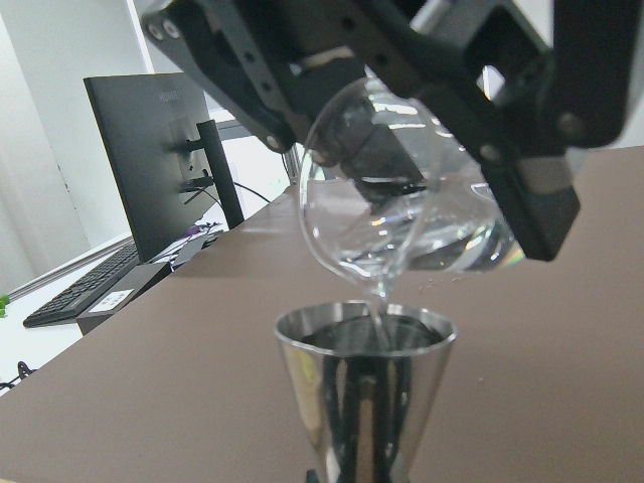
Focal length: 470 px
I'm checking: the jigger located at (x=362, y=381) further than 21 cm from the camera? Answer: No.
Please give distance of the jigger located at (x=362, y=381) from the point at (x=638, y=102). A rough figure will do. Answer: Around 8 cm.
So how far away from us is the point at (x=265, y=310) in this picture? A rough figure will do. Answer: That's 63 cm.
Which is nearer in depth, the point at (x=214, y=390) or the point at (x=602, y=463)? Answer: That's the point at (x=602, y=463).
